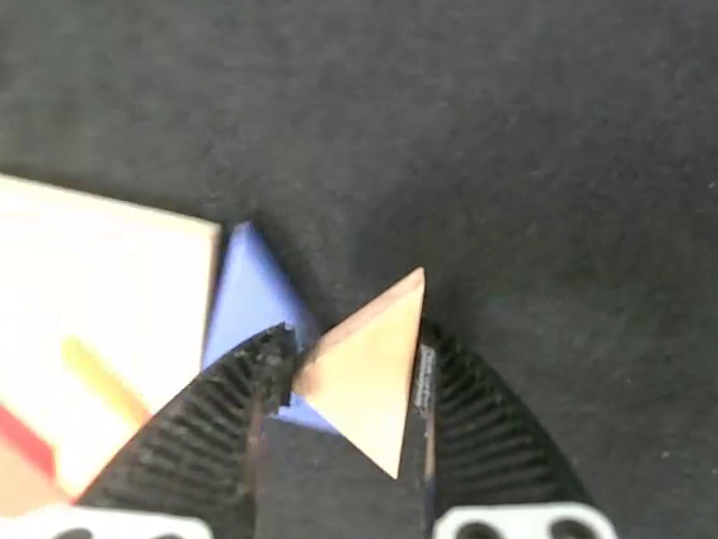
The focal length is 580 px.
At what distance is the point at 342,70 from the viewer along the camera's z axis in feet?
0.382

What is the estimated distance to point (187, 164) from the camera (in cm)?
12.7

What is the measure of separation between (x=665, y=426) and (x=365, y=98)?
0.394 feet

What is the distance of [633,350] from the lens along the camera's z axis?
0.147 meters

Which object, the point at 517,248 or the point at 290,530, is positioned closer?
the point at 517,248

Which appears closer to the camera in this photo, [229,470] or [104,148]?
[229,470]

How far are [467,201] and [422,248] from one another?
1.5 cm

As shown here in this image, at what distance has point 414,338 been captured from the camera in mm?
123

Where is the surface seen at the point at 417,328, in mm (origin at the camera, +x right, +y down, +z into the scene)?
(12, 12, 122)

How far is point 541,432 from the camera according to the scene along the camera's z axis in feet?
0.317

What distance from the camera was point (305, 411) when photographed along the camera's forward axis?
0.151 m

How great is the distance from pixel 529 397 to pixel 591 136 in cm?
7.1

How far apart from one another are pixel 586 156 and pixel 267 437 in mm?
113

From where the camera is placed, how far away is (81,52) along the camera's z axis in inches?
4.58

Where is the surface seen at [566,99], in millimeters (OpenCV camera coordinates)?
(42, -35, 118)

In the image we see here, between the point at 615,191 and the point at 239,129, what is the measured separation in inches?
3.26

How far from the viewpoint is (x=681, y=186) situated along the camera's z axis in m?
0.126

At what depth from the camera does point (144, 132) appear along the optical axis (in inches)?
4.88

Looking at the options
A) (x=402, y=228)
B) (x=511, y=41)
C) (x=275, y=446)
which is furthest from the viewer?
(x=275, y=446)

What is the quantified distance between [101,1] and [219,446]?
87 mm

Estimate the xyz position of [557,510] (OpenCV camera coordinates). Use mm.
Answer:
(27, 33, 79)

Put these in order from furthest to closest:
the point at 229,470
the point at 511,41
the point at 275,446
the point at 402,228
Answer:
the point at 275,446 → the point at 402,228 → the point at 511,41 → the point at 229,470

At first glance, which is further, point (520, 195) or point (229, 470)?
point (520, 195)
